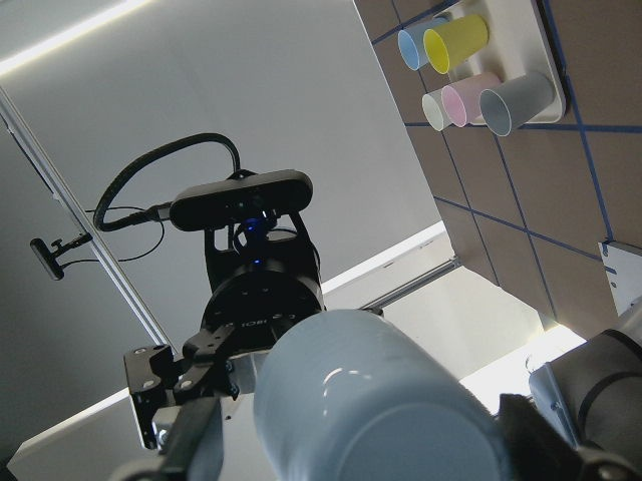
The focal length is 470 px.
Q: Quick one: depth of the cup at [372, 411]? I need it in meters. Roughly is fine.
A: 0.13
